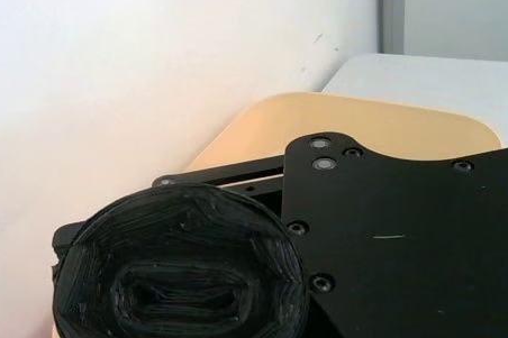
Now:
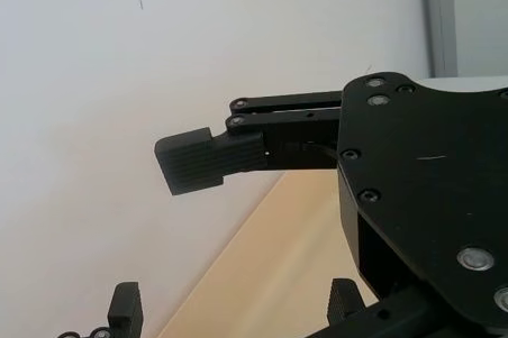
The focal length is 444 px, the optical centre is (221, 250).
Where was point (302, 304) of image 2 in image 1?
hidden
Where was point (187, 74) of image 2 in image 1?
[139, 12]
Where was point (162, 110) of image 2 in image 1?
[111, 45]
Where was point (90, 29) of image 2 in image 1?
out of view
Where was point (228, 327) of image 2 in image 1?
hidden
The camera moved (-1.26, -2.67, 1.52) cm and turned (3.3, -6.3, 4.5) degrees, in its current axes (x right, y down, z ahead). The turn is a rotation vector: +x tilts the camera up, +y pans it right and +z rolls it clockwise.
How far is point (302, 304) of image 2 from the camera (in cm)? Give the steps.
In image 1: hidden, so can't triangulate
Depth by eye ~ 44.4 cm
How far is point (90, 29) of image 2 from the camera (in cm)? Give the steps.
In image 1: out of view, so can't triangulate
Depth by eye ~ 29.9 cm
